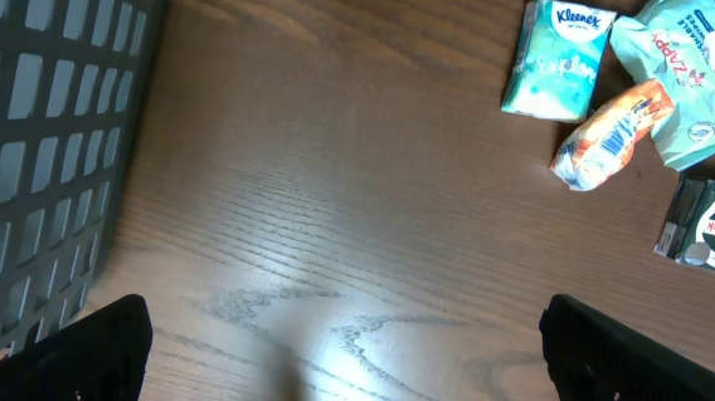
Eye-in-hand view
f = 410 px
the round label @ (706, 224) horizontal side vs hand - Right
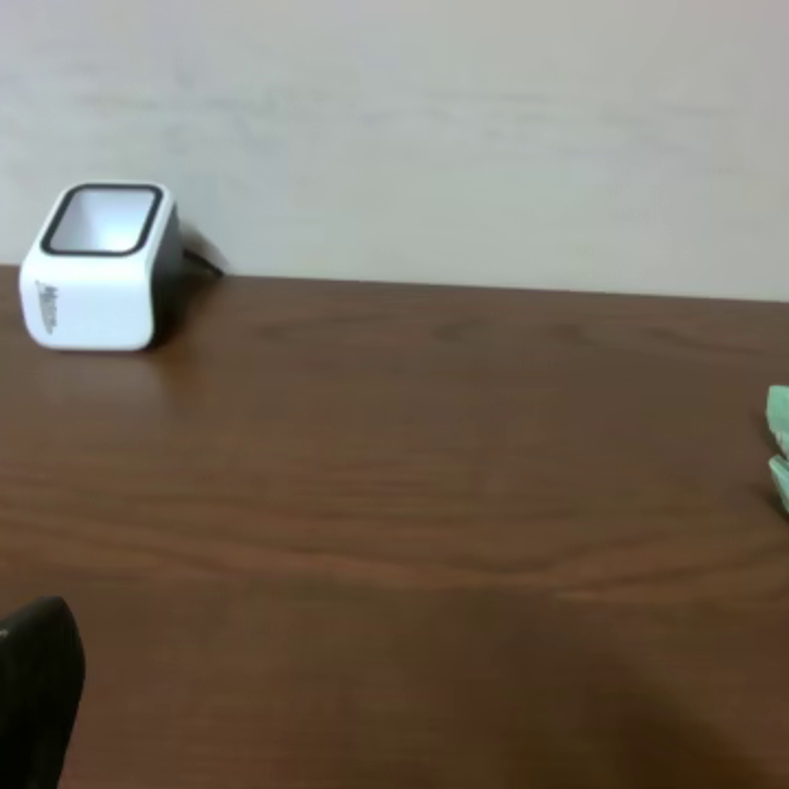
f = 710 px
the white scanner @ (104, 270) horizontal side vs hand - Left
